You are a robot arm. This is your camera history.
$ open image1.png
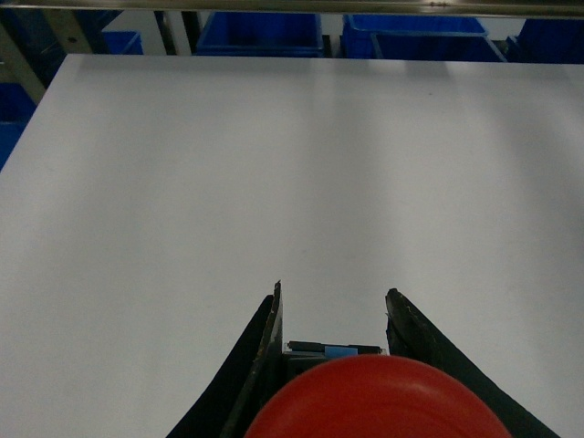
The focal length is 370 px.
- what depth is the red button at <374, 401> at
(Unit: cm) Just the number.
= 5.8
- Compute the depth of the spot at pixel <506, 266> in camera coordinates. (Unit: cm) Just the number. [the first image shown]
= 31.9
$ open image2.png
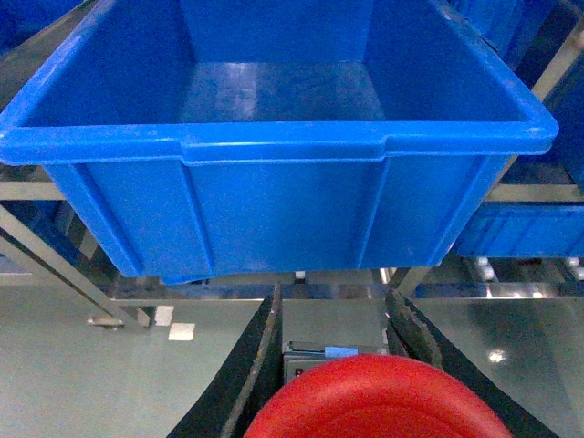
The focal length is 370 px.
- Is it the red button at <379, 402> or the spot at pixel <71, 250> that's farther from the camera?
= spot at pixel <71, 250>
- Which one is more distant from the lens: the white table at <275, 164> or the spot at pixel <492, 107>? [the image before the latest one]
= spot at pixel <492, 107>
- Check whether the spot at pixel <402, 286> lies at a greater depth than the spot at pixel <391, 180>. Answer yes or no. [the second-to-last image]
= no
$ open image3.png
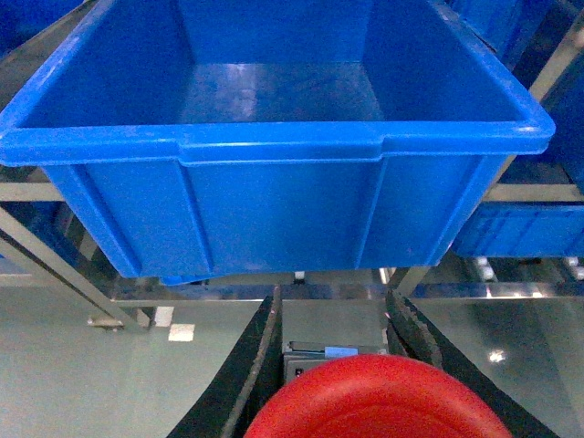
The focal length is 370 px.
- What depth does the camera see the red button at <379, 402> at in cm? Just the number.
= 5.9
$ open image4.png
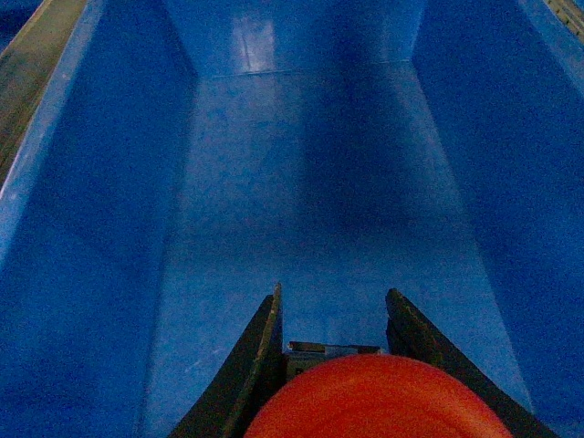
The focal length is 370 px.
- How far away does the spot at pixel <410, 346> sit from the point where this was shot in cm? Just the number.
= 7.6
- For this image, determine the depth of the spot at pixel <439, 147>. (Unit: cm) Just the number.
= 40.8
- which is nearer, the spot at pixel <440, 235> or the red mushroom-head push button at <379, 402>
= red mushroom-head push button at <379, 402>
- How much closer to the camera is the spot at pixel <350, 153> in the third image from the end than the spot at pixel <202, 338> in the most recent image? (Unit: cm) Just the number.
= 8.1
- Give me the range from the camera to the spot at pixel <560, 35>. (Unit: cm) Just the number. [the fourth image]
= 23.7
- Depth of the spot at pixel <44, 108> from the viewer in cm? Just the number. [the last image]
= 22.6
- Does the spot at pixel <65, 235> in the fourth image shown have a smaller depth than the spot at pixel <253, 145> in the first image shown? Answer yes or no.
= yes
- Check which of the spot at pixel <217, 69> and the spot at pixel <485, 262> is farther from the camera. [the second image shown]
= spot at pixel <485, 262>
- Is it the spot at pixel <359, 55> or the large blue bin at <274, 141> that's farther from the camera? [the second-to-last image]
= spot at pixel <359, 55>
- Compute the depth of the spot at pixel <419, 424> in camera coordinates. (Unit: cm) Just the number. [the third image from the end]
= 6.5
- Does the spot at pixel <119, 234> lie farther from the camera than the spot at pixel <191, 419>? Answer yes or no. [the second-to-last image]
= yes
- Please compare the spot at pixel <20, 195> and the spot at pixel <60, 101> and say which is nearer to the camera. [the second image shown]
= spot at pixel <60, 101>
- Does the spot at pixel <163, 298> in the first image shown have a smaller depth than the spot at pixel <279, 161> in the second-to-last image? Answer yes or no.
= no
